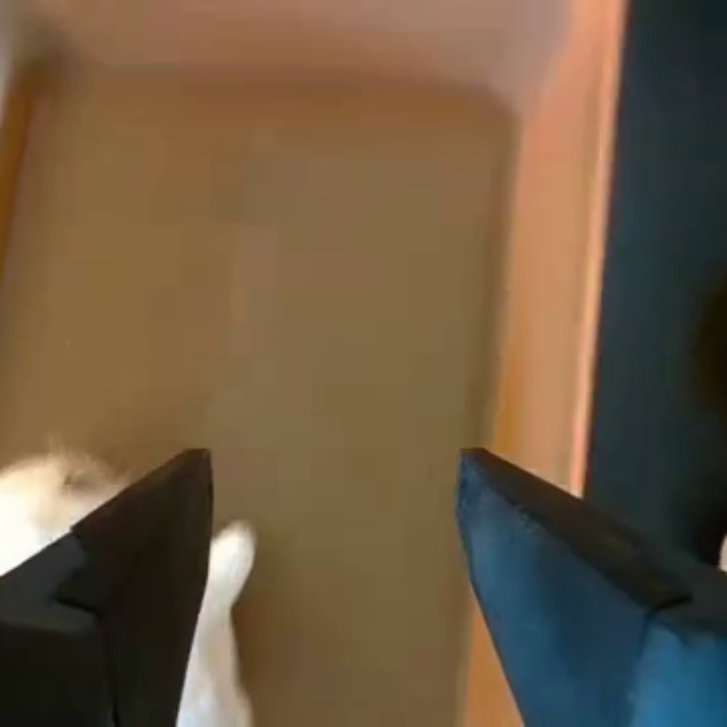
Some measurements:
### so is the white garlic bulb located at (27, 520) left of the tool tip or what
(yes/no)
yes

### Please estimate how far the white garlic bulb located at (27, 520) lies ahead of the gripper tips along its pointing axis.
51 mm forward.

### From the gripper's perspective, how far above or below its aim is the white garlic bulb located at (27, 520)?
It's 41 mm down.

